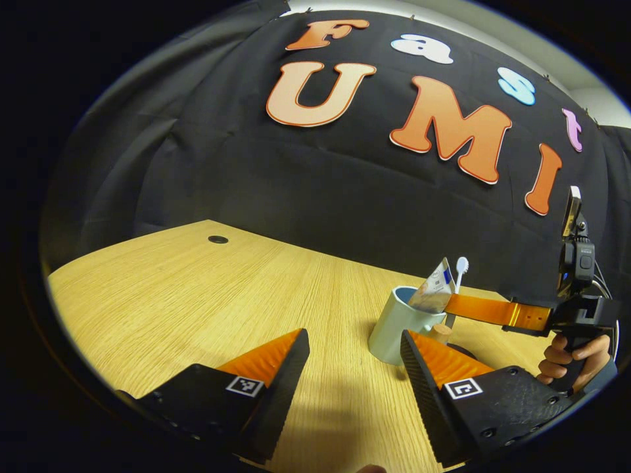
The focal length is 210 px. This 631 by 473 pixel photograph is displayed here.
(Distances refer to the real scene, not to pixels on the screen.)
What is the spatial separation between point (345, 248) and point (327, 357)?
452 millimetres

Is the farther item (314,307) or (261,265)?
(261,265)

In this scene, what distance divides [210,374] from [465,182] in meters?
0.739

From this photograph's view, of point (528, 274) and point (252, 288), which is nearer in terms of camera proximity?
point (252, 288)

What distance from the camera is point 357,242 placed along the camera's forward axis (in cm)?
64.4

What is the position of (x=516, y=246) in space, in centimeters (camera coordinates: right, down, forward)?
(75.1, 3.6, 52.0)

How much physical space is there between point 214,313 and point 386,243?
20.86 inches

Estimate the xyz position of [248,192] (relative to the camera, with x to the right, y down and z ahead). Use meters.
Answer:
(-0.224, -0.165, 0.659)

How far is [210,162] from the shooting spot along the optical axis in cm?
64.7

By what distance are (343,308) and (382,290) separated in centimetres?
16.0

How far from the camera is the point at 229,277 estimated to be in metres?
0.393

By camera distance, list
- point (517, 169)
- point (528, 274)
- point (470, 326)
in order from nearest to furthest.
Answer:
1. point (470, 326)
2. point (517, 169)
3. point (528, 274)

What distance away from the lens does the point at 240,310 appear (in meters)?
0.300

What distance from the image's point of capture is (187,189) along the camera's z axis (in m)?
0.671

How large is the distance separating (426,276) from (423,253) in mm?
98

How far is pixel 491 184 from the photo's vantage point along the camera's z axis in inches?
19.41

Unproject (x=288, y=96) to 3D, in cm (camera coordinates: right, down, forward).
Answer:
(-11.7, -51.9, 54.4)

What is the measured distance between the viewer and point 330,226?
64.4 cm

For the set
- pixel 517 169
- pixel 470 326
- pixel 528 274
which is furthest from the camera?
pixel 528 274

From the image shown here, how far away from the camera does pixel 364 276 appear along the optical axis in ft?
1.837

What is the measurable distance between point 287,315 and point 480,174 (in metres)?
0.704

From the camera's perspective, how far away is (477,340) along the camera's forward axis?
0.912 ft

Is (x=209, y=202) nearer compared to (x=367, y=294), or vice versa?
(x=367, y=294)
